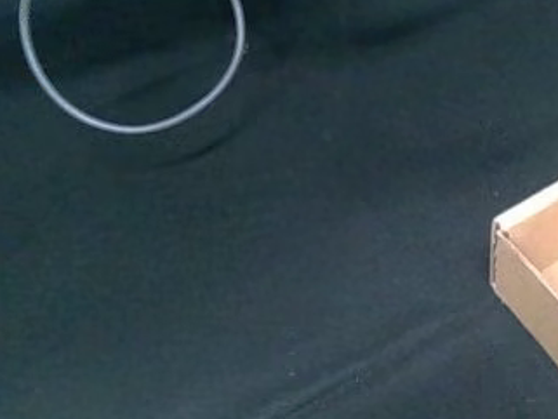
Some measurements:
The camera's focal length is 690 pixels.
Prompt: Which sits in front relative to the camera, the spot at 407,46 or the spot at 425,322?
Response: the spot at 425,322

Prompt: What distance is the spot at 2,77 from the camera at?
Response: ~36.9 centimeters

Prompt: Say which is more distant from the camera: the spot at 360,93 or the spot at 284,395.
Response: the spot at 360,93

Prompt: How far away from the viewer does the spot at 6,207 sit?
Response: ~31.5 centimeters

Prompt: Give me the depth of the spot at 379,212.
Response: ~27.5 centimeters

